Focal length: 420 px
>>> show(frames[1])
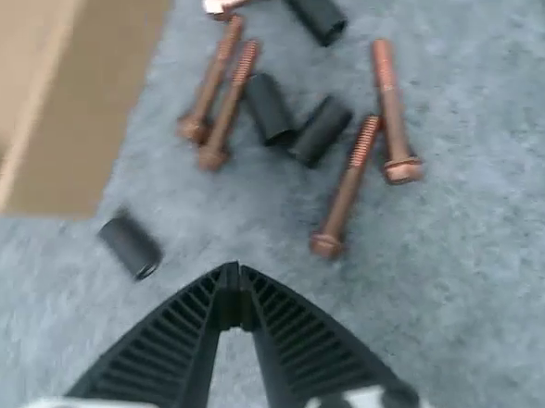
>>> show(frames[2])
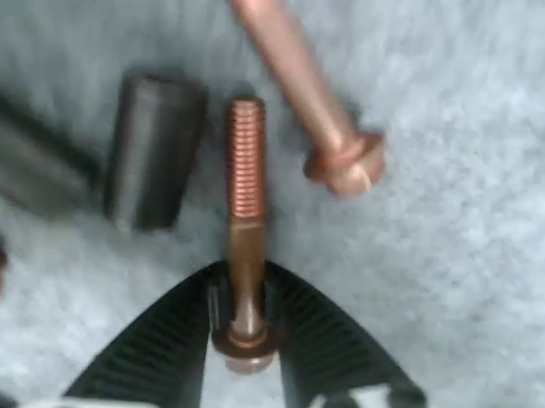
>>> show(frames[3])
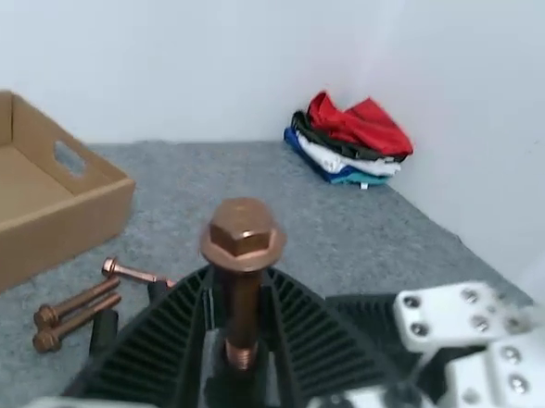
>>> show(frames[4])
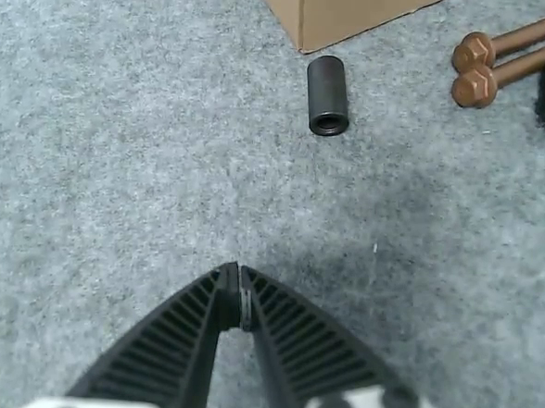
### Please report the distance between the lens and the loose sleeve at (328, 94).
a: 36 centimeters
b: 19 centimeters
b: 19 centimeters

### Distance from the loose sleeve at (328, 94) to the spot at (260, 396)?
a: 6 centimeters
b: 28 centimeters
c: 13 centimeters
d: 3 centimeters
c: 13 centimeters

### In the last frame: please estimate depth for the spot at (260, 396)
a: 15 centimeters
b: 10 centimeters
a: 15 centimeters

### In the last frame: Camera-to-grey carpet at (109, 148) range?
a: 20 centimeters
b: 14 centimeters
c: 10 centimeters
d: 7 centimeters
a: 20 centimeters

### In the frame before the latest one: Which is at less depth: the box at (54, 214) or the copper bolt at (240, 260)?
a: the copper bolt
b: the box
a: the copper bolt

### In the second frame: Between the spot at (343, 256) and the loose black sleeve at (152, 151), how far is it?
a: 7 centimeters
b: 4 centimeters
a: 7 centimeters

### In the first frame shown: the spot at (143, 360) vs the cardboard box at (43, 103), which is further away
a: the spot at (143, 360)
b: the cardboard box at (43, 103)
b: the cardboard box at (43, 103)

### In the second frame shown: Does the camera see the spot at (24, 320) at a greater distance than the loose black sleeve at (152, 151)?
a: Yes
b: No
a: Yes

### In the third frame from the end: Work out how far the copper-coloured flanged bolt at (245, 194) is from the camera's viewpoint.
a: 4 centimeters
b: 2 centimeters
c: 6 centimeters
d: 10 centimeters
d: 10 centimeters

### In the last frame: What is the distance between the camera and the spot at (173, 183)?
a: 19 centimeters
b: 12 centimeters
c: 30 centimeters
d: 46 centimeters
a: 19 centimeters

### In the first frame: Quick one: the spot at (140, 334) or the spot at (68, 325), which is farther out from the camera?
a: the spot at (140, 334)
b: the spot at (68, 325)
b: the spot at (68, 325)

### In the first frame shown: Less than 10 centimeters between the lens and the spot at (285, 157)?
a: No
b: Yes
a: No

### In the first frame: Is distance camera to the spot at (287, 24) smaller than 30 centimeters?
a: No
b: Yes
b: Yes

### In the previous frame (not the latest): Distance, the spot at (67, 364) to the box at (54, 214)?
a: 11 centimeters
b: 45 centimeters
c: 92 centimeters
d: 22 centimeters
a: 11 centimeters

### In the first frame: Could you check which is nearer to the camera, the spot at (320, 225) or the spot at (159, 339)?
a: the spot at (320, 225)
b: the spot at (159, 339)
b: the spot at (159, 339)

